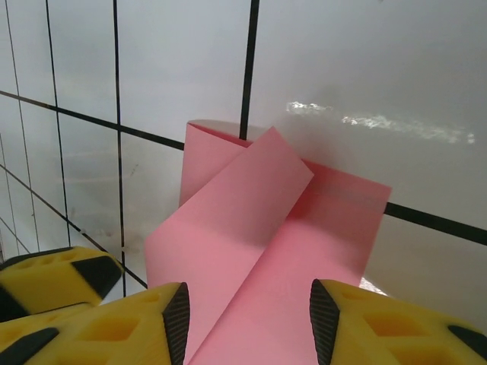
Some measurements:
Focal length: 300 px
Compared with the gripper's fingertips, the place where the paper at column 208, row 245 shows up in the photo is higher.
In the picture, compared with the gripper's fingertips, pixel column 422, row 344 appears lower.
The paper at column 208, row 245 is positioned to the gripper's left.
